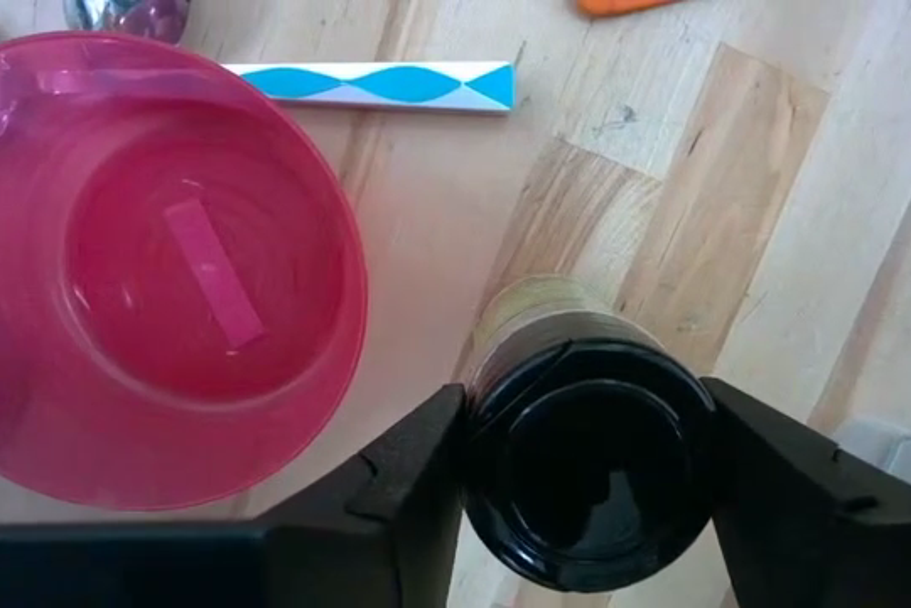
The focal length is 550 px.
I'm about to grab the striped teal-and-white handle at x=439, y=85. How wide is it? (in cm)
Roughly 1.2 cm.
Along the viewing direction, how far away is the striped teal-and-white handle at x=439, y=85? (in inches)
Roughly 6.3 in.
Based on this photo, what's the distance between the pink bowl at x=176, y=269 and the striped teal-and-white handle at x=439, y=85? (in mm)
Roughly 102 mm.
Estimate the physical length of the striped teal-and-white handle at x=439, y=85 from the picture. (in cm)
Roughly 7.4 cm.
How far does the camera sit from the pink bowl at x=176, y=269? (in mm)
Roughly 173 mm.
